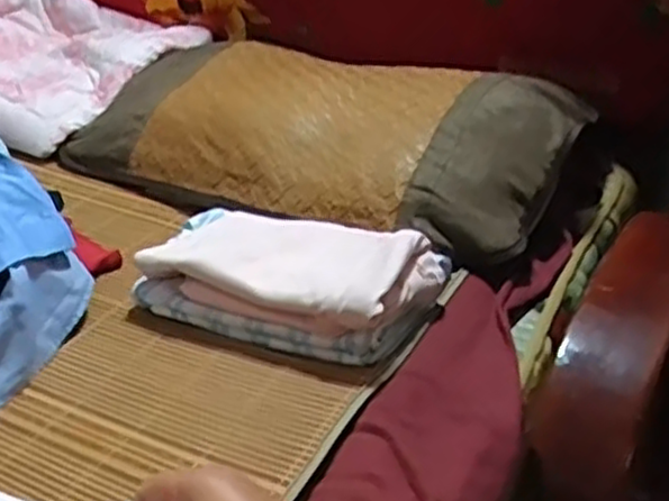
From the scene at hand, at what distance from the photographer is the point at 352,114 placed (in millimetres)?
1006

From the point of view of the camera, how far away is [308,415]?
2.184ft

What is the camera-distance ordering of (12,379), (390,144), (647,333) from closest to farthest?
(647,333) < (12,379) < (390,144)

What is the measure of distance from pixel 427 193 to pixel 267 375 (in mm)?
274

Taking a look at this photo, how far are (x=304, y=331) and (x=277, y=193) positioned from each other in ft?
0.83

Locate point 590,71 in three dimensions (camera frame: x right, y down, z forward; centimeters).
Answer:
(33.3, -23.3, 108.2)

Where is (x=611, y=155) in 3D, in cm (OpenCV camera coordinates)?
(35.9, -12.4, 108.5)

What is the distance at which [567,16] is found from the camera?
1.07 m

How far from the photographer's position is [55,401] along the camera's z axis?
703mm

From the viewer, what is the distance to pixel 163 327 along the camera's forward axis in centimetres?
79.4

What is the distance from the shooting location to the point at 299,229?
33.12 inches

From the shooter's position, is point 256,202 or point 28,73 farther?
point 28,73

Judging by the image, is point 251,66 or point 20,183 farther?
point 251,66

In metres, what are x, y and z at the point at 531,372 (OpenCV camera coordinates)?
(0.178, 0.111, 0.755)

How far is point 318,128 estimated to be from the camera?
97.6cm

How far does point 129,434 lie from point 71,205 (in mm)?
444

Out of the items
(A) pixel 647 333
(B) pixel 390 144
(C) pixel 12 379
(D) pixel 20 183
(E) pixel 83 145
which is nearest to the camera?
(A) pixel 647 333

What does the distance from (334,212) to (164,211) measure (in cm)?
22.8

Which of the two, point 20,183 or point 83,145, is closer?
point 20,183

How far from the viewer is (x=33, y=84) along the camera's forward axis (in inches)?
47.62

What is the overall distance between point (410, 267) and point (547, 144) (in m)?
0.27

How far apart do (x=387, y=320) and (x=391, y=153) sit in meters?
0.26

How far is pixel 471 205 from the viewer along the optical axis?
86.1 centimetres
